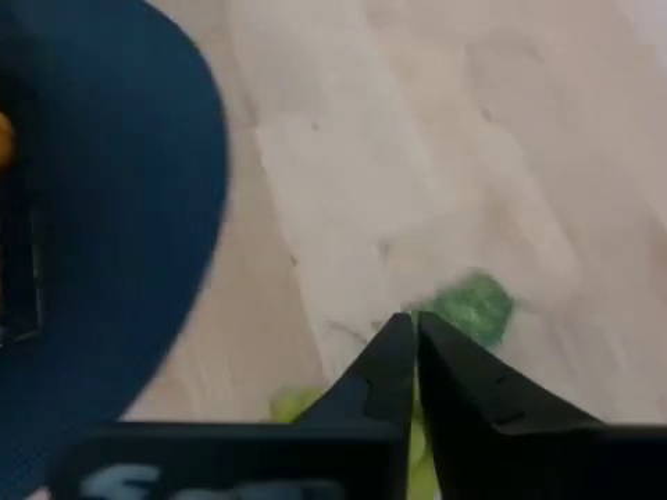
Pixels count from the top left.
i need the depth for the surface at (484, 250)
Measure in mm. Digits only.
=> 229
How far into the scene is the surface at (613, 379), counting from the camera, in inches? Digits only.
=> 7.8
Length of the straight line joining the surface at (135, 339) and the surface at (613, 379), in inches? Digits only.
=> 9.6
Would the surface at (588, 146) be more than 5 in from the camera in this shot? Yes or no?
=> Yes
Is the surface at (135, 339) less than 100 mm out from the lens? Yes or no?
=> No
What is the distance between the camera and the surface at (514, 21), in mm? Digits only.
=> 269
